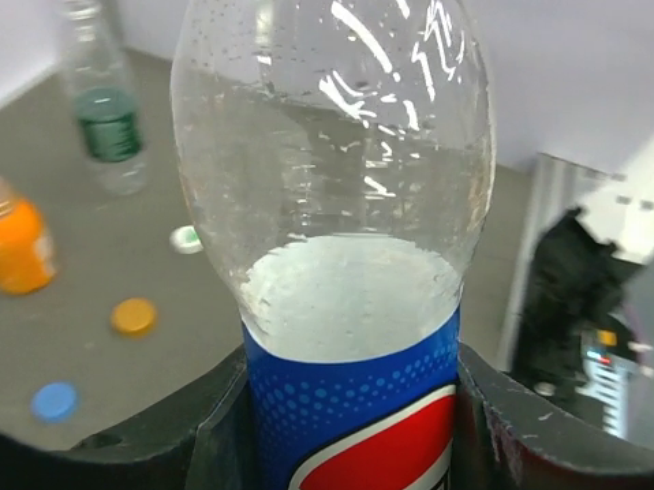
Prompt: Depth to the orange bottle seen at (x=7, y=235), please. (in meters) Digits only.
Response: 0.489

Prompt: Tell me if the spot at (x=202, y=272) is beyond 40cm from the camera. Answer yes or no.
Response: yes

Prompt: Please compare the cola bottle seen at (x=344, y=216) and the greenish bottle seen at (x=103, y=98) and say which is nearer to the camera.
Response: cola bottle

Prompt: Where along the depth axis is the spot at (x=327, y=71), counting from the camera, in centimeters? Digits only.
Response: 8.5

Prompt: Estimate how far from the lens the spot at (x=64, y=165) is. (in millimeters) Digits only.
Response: 675

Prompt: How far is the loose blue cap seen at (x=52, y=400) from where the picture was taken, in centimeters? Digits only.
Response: 46.3

